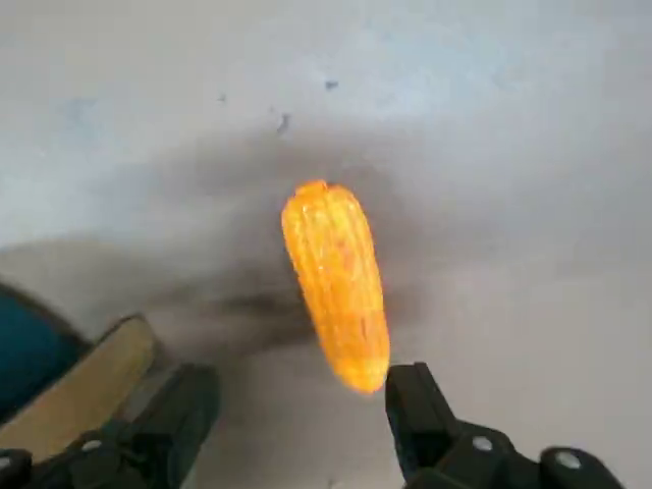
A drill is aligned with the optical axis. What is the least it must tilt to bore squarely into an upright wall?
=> ~74 degrees
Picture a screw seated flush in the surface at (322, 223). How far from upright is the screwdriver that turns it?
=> ~9 degrees
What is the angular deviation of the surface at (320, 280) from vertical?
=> ~71 degrees
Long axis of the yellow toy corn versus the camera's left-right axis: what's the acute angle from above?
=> ~73 degrees
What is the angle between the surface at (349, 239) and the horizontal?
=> ~26 degrees
